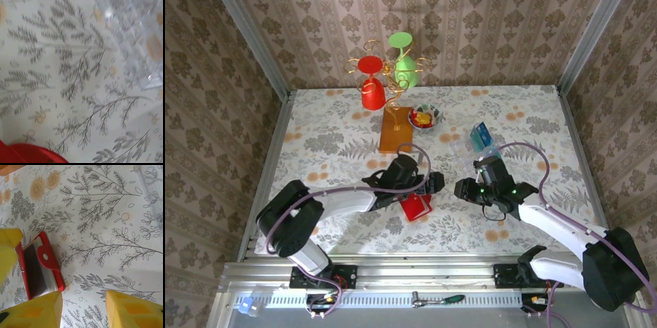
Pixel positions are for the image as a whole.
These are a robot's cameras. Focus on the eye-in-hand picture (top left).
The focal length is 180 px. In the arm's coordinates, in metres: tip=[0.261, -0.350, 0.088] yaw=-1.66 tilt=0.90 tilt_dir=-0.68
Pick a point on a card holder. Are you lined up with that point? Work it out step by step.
Card holder: pixel (36, 162)
Going straight down, the gripper lands at: (35, 127)
Error right in the image: about -0.004 m
Error up in the image: about -0.024 m
Image right, in the arm's axes = (cos(yaw), sin(yaw)) = (cos(-1.66), sin(-1.66)) = (-0.089, -0.996)
Image up, in the arm's axes = (-sin(yaw), cos(yaw)) = (0.996, -0.089)
Move = error right * image right + error up * image up = -0.004 * (-0.089, -0.996) + (-0.024) * (0.996, -0.089) = (-0.024, 0.006) m
New position = tip + move = (0.261, -0.350) + (-0.024, 0.006) = (0.237, -0.344) m
Distance to move = sqrt((-0.024)^2 + 0.006^2) = 0.025 m
Lined up (within 0.02 m)? 0.025 >= 0.02, so no
